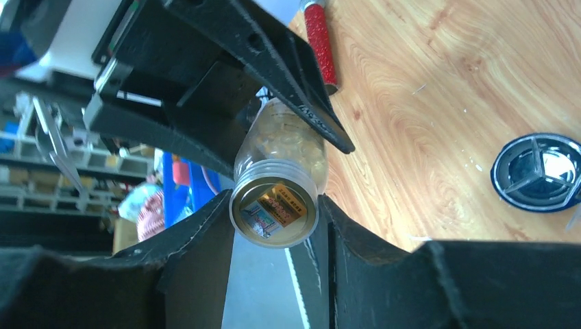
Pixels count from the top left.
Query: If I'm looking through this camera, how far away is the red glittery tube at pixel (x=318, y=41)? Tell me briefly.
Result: 53.0 centimetres, roughly.
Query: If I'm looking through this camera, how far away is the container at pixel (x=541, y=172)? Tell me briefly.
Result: 26.7 centimetres, roughly.
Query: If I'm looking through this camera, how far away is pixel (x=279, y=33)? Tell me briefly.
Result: 17.0 centimetres, roughly.
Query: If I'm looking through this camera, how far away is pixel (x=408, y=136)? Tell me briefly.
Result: 39.5 centimetres, roughly.
